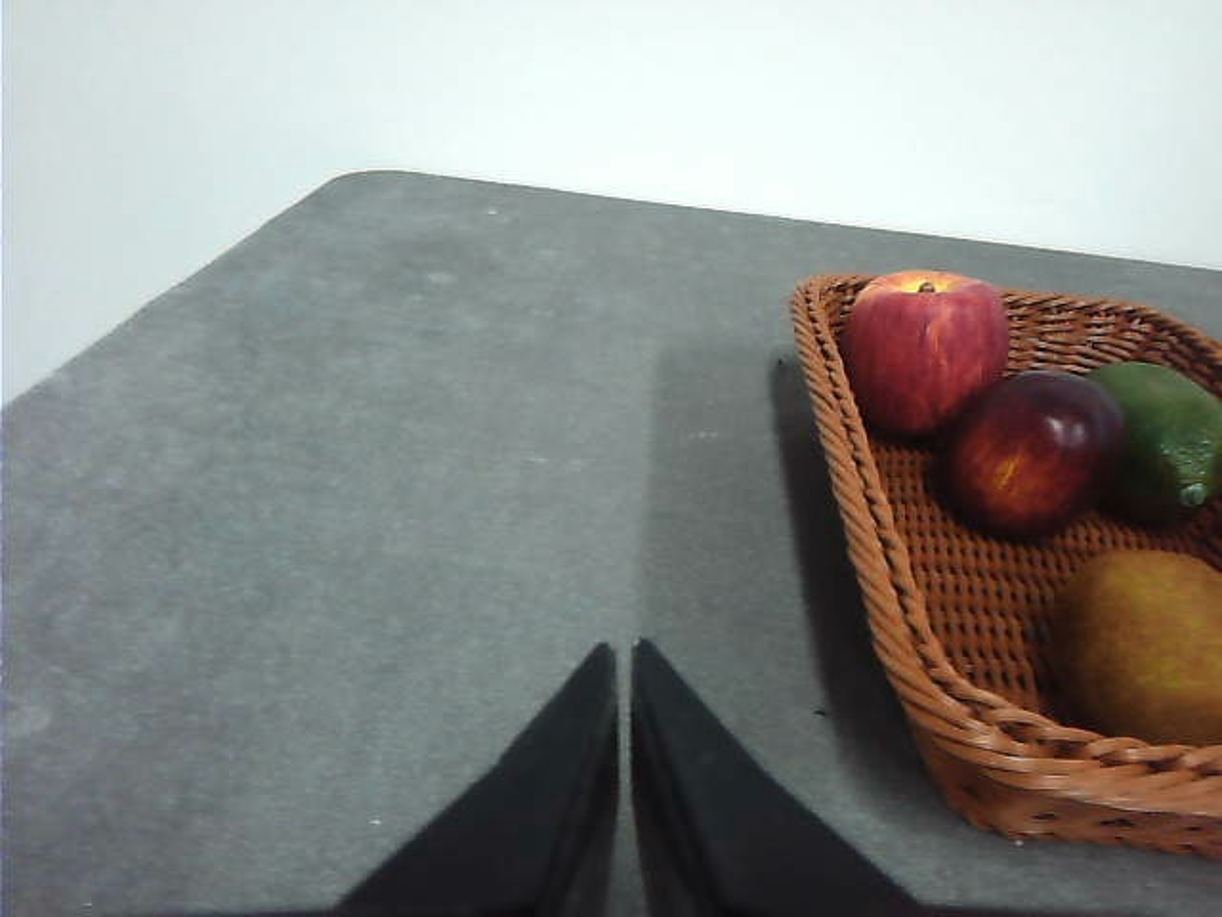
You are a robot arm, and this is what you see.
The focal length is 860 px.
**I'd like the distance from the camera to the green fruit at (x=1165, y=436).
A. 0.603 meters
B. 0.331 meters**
B.

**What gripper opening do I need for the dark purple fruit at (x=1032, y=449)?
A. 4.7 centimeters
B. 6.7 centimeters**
B.

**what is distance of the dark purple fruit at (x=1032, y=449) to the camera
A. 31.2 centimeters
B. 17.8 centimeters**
A.

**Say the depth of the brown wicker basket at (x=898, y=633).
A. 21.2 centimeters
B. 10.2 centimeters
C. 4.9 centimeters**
A.

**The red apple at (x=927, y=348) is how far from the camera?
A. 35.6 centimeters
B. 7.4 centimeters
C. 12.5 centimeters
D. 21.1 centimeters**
A.

